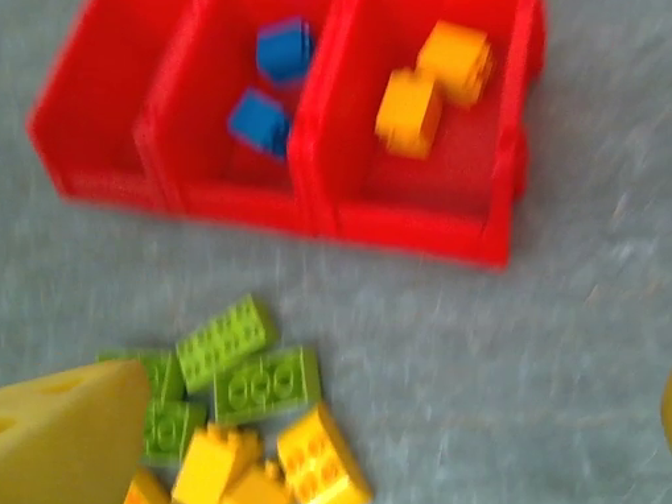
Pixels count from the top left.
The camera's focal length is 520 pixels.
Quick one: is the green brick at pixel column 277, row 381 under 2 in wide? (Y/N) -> Y
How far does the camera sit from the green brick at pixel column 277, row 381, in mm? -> 314 mm
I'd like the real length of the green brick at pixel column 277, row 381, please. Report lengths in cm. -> 6.9 cm
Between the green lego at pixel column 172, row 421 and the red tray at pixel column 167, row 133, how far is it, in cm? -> 18.8 cm
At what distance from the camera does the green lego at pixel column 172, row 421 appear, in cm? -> 32.8 cm
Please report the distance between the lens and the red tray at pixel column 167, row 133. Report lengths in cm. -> 34.7 cm
